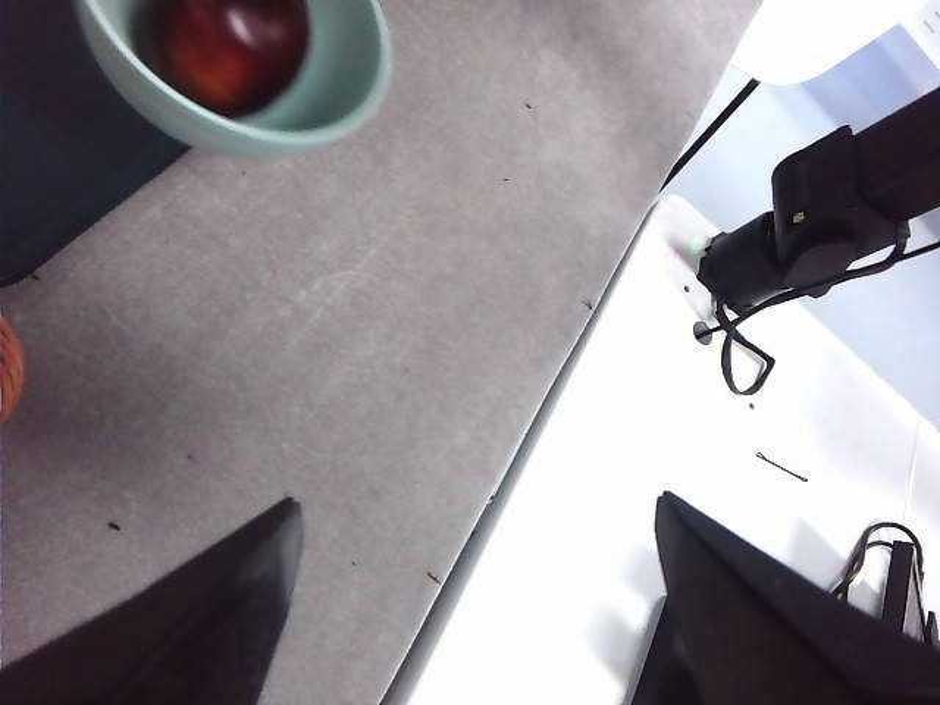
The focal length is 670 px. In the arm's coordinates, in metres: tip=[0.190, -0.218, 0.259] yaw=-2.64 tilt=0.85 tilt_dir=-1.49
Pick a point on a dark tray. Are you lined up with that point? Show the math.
Dark tray: pixel (77, 147)
Where the gripper would land if lowered vertically: (276, 593)
Offset right in the picture ≈ -0.124 m
Offset up in the picture ≈ 0.208 m
Picture right, in the arm's axes = (cos(yaw), sin(yaw)) = (cos(-2.64), sin(-2.64)) = (-0.877, -0.481)
Picture up, in the arm's axes = (-sin(yaw), cos(yaw)) = (0.481, -0.877)
Move = offset right × picture right + offset up × picture up = -0.124 × (-0.877, -0.481) + 0.208 × (0.481, -0.877) = (0.209, -0.123) m
New position = tip + move = (0.190, -0.218) + (0.209, -0.123) = (0.399, -0.341) m
Length of the move = √(0.209² + (-0.123)²) = 0.243 m
Lined up (within 0.02 m)? 0.243 ≥ 0.02, so no
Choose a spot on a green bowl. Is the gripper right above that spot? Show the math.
Green bowl: pixel (331, 81)
Where the gripper would land if lowered vertically: (276, 593)
Offset right in the picture ≈ -0.015 m, after correcting for the viewing angle (in raw pixels, the point is right of the landing spot)
Offset up in the picture ≈ 0.227 m
Picture right, in the arm's axes = (cos(yaw), sin(yaw)) = (cos(-2.64), sin(-2.64)) = (-0.877, -0.481)
Picture up, in the arm's axes = (-sin(yaw), cos(yaw)) = (0.481, -0.877)
Move = offset right × picture right + offset up × picture up = -0.015 × (-0.877, -0.481) + 0.227 × (0.481, -0.877) = (0.122, -0.192) m
New position = tip + move = (0.190, -0.218) + (0.122, -0.192) = (0.312, -0.410) m
Length of the move = √(0.122² + (-0.192)²) = 0.227 m
Lined up (within 0.02 m)? 0.227 ≥ 0.02, so no
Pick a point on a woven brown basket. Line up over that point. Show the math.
Woven brown basket: pixel (11, 348)
Where the gripper would land if lowered vertically: (276, 593)
Offset right in the picture ≈ -0.117 m
Offset up in the picture ≈ 0.080 m
Picture right, in the arm's axes = (cos(yaw), sin(yaw)) = (cos(-2.64), sin(-2.64)) = (-0.877, -0.481)
Picture up, in the arm's axes = (-sin(yaw), cos(yaw)) = (0.481, -0.877)
Move = offset right × picture right + offset up × picture up = -0.117 × (-0.877, -0.481) + 0.080 × (0.481, -0.877) = (0.141, -0.014) m
New position = tip + move = (0.190, -0.218) + (0.141, -0.014) = (0.331, -0.232) m
Length of the move = √(0.141² + (-0.014)²) = 0.142 m
Lined up before the move (within 0.02 m)? 0.142 ≥ 0.02, so no
